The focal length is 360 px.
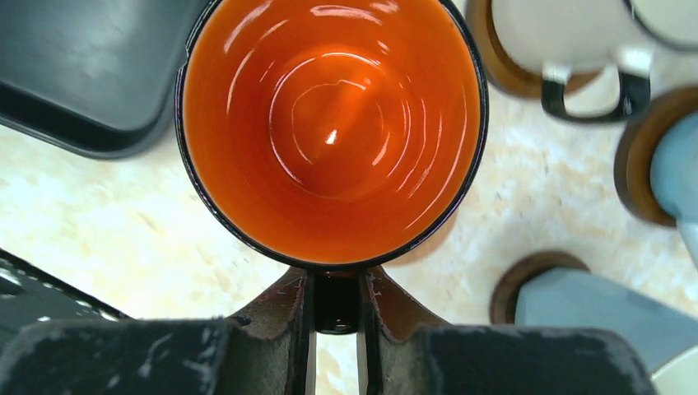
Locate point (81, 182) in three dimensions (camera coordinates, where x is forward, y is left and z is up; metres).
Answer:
(0.220, 0.167, 0.011)

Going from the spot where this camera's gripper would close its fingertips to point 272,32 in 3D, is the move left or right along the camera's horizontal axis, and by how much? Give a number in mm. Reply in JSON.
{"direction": "left", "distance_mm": 21}

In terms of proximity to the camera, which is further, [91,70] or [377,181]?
[91,70]

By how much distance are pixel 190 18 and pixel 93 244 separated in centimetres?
15.6

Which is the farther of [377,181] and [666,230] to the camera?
[666,230]

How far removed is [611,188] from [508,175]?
0.288ft

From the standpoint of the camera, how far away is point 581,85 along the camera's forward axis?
0.797 feet

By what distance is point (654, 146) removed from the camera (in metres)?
0.26

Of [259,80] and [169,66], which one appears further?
[169,66]

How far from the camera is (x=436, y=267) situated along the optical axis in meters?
0.27

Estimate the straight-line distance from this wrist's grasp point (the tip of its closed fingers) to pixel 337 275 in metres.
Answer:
0.04

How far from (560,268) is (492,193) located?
7.6 centimetres

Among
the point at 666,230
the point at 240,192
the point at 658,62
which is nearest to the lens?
the point at 240,192

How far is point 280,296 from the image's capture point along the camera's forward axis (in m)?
0.09

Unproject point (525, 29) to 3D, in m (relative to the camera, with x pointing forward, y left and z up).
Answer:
(0.194, -0.097, 0.094)

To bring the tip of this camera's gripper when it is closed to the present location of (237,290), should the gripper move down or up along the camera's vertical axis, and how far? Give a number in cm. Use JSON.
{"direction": "down", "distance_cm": 4.3}

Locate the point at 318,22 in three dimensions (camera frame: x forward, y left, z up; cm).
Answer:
(11.9, 1.0, 6.0)

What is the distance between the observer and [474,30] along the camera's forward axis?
0.741 ft

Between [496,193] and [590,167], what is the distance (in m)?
0.08

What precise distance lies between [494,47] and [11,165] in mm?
307

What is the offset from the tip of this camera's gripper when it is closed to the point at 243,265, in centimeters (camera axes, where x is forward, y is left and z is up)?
(9.6, 6.9, -2.5)

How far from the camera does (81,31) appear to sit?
0.664 ft

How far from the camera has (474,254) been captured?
0.27 metres

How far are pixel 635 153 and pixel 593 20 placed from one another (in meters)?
0.15

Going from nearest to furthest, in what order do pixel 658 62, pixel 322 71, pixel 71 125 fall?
pixel 322 71
pixel 71 125
pixel 658 62

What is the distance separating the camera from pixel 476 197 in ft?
0.84

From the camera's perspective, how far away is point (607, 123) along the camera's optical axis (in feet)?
0.55
